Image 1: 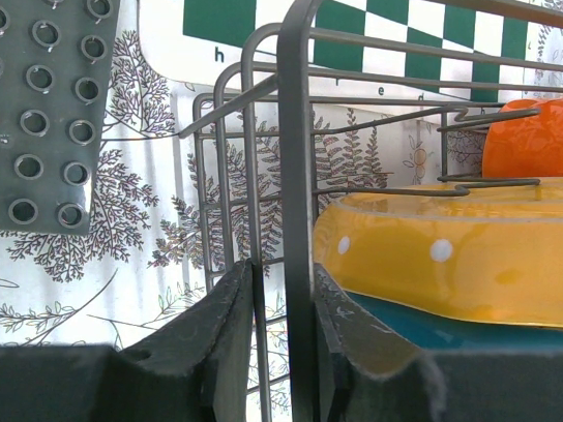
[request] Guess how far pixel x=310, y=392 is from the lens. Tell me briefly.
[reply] Maybe 109 mm.
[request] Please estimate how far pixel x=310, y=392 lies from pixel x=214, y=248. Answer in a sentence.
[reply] It comes to 119 mm.
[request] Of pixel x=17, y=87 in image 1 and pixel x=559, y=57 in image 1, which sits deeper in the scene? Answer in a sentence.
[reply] I think pixel x=559, y=57 in image 1.
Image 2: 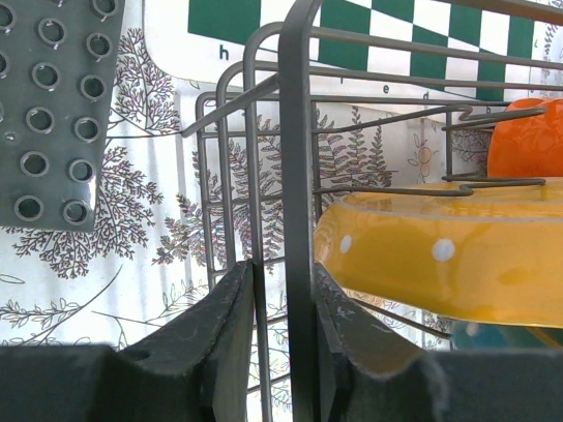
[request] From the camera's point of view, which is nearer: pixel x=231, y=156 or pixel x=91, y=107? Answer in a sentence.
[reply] Pixel x=91, y=107 is closest.
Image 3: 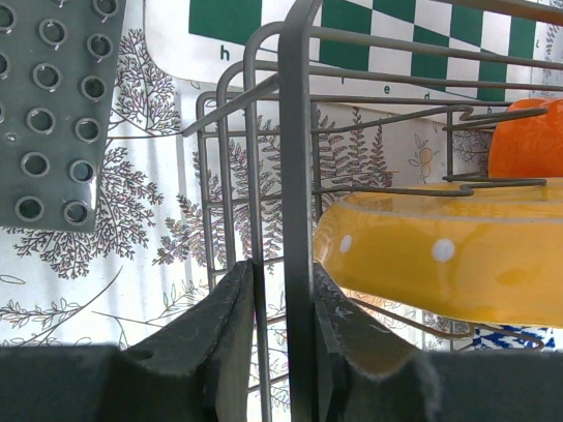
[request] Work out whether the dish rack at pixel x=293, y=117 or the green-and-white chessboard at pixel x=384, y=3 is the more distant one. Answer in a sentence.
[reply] The more distant is the green-and-white chessboard.
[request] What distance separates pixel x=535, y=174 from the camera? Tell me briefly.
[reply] Approximately 272 mm.
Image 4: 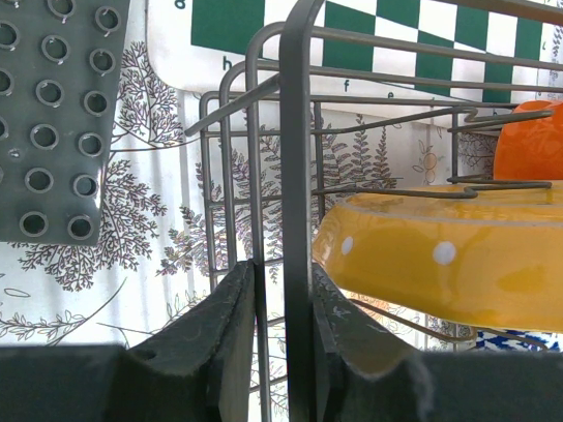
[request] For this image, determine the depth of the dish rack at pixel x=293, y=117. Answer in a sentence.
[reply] I'd say 99 mm.
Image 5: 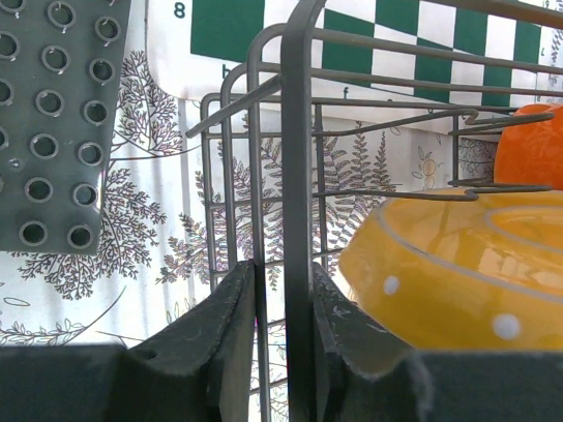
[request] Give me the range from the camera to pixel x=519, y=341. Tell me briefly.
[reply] Looks like 112 mm.
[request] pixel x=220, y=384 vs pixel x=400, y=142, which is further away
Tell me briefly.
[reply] Farther: pixel x=400, y=142
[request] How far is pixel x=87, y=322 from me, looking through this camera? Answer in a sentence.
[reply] It's roughly 188 mm from the lens.
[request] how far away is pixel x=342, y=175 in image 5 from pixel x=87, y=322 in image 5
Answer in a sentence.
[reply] I'd say 151 mm.
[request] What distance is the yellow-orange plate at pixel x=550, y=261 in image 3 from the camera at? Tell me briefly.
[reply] 111 mm or so.
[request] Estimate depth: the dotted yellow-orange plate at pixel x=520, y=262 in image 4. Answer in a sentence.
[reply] I'd say 114 mm.
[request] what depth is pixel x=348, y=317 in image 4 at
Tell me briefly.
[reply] Close to 93 mm.
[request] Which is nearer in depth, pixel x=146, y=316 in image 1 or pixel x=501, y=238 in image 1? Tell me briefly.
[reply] Pixel x=501, y=238 in image 1, I think.
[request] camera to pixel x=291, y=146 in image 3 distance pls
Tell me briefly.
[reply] Close to 102 mm.
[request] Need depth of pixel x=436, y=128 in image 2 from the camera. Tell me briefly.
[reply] 303 mm.
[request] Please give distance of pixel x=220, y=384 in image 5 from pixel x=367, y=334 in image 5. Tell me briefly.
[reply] Around 32 mm.
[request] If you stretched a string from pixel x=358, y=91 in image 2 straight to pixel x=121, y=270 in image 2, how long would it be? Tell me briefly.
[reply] Close to 163 mm.
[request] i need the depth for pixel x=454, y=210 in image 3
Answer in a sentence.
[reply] I'd estimate 145 mm.
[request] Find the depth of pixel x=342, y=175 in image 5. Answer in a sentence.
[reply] That's 256 mm.
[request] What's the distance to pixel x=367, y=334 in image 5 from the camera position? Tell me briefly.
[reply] 84 mm or so.
